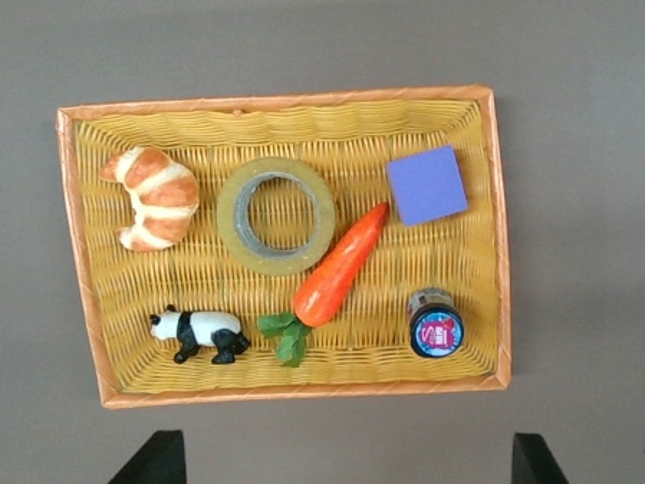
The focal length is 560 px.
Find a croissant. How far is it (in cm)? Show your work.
Location: (160, 185)
Opposite edges: (138, 147), (169, 246)
Span in the image = sqrt((169 - 138)^2 + (246 - 147)^2) = 104 px
Real span ≈ 9.6 cm
Distance = focal length * real span / span in the image = 560 * 9.6 / 104 = 51.7 cm
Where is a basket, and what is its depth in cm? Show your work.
Location: (345, 134)
Opposite edges: (74, 258), (506, 235)
Span in the image = sqrt((506 - 74)^2 + (258 - 235)^2) = 433 px
Real span ≈ 39.7 cm
Distance = focal length * real span / span in the image = 560 * 39.7 / 433 = 51.3 cm
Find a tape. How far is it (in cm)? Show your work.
Location: (262, 257)
Opposite edges: (217, 216), (335, 216)
Span in the image = 335 - 217 = 118 px
Real span ≈ 11.0 cm
Distance = focal length * real span / span in the image = 560 * 11.0 / 118 = 52.2 cm
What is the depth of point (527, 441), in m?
0.14
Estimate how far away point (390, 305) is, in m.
0.58
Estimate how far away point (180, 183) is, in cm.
52.0
